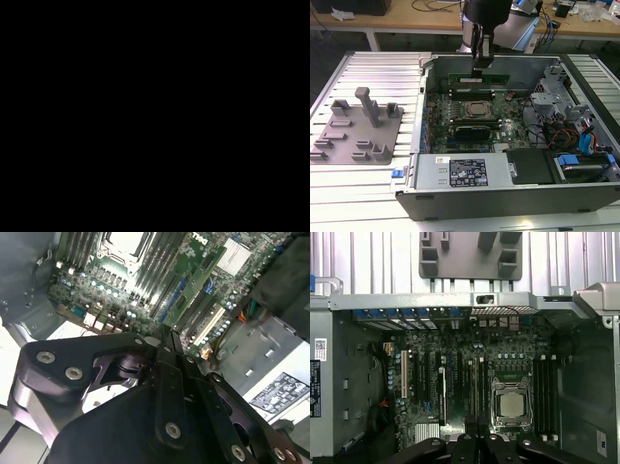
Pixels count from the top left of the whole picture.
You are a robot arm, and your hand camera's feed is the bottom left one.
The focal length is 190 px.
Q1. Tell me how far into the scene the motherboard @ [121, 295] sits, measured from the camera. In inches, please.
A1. 13.6

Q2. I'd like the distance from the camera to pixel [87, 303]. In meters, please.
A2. 0.352

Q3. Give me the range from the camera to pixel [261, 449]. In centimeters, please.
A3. 8.6

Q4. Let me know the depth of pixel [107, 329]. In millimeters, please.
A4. 365

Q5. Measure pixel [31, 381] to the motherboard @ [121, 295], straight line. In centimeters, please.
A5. 29.6

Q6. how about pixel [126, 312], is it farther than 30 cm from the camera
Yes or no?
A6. yes

